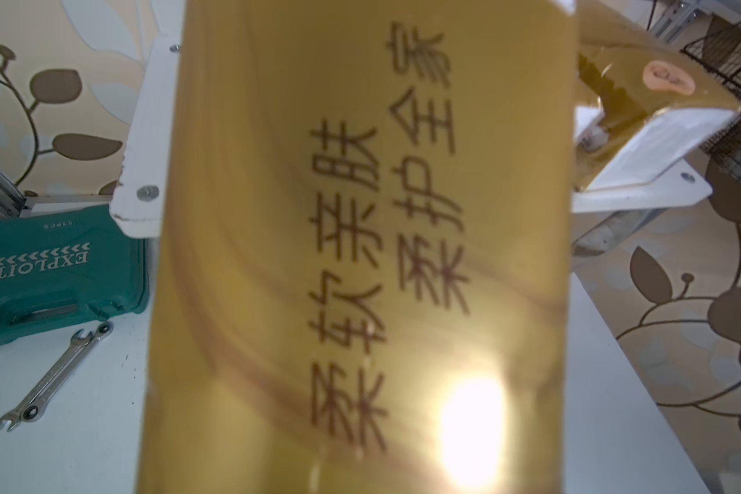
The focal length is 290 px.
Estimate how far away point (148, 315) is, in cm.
47.8
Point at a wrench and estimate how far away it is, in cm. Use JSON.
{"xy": [37, 406], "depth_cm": 39.1}
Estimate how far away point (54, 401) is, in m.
0.403
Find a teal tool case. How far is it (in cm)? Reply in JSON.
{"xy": [40, 274], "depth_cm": 42.8}
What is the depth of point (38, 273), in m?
0.428
